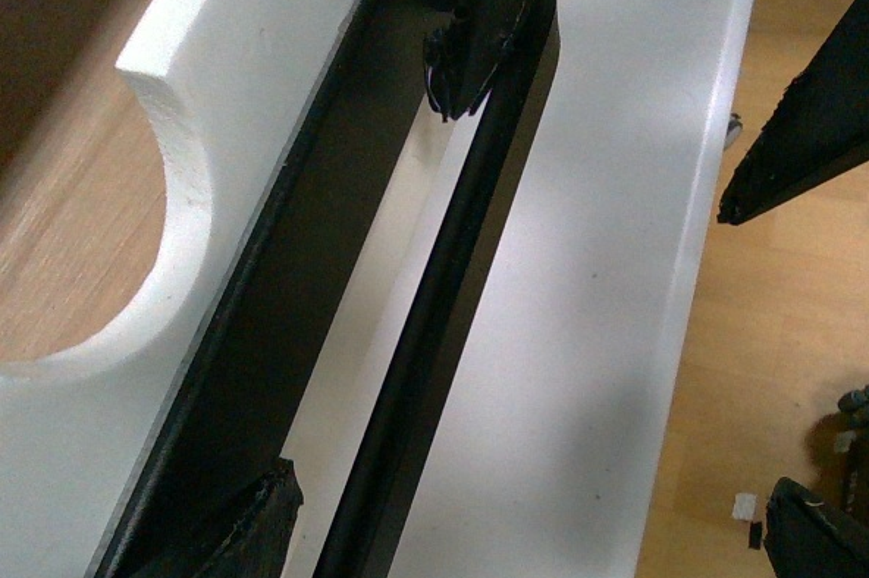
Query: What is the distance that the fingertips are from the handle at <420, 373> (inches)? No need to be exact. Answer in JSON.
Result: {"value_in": 1}
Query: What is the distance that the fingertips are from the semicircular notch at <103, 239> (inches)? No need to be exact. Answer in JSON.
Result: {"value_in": 7}
